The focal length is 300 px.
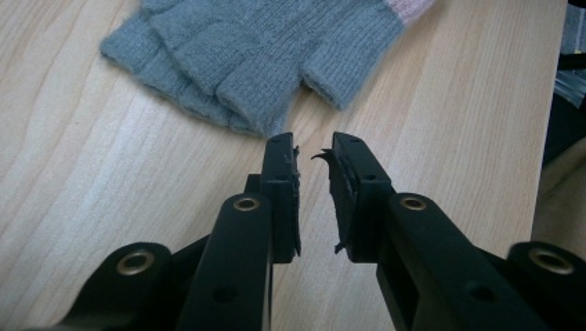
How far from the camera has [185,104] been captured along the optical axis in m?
0.135

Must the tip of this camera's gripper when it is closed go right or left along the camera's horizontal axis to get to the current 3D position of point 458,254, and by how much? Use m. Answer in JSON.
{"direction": "right", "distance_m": 0.028}

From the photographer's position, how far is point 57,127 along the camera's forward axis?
5.11 inches

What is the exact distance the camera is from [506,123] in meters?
0.170

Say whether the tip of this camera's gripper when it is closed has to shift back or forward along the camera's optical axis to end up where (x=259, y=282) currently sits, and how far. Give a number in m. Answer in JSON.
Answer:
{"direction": "back", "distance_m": 0.058}

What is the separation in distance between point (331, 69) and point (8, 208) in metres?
0.149

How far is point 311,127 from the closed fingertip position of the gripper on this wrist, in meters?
0.045

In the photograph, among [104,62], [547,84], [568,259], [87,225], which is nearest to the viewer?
[568,259]

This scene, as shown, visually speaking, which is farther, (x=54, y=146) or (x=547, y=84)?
(x=547, y=84)

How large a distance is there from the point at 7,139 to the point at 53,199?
0.033m

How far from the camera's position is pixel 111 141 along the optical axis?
132 millimetres

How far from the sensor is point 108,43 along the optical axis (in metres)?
0.137

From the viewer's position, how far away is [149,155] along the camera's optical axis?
0.437 ft

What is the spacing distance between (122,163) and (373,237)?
110mm

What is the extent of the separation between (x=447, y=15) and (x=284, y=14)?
4.17 inches

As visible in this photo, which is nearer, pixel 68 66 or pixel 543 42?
pixel 68 66

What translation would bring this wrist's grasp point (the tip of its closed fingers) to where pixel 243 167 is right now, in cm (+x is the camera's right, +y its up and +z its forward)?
(-2.7, -0.5, 3.1)

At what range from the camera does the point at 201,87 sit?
0.138 meters

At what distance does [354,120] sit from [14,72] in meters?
0.159

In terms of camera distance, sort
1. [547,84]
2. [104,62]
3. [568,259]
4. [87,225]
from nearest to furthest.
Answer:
[568,259], [87,225], [104,62], [547,84]

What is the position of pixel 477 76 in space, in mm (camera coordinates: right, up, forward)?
(109, 53, 176)

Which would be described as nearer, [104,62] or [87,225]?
[87,225]

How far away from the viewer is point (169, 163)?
0.133 metres

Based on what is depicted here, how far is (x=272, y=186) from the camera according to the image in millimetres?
73

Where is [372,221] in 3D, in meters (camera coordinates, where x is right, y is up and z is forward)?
(0.021, -0.015, 0.081)

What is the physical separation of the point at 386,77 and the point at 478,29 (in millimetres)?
78

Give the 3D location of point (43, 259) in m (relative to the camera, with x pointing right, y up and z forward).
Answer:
(-0.097, -0.037, 0.115)
